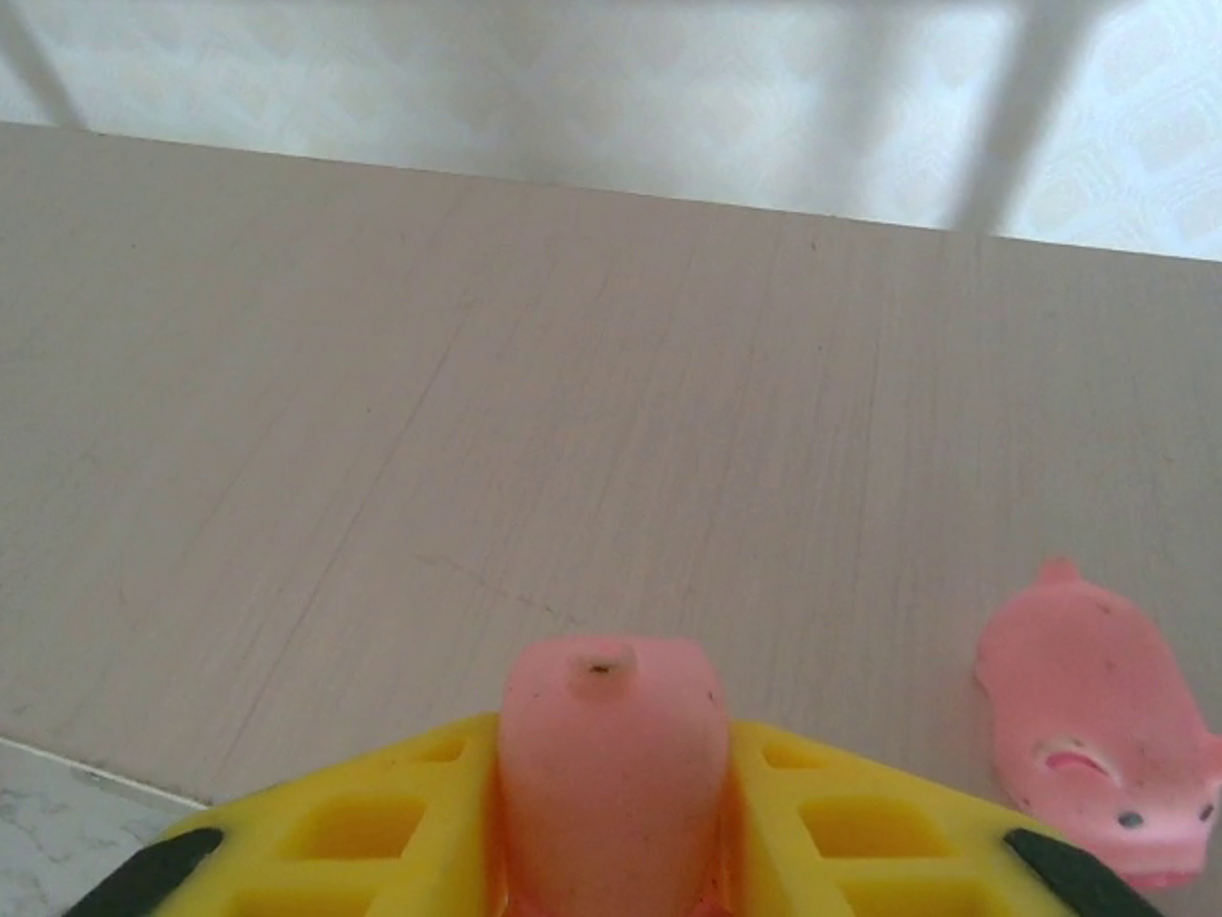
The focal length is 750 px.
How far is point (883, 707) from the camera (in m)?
0.14
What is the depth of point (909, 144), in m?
0.34
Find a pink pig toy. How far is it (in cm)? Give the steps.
Pixel: (613, 753)
Opposite edges: (501, 777), (726, 777)
Apparent size = 726 - 501 = 225 px
True size: about 2.3 cm
Depth = focal length * true size / apparent size = 750 * 2.3 / 225 = 7.7 cm
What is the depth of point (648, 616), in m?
0.16
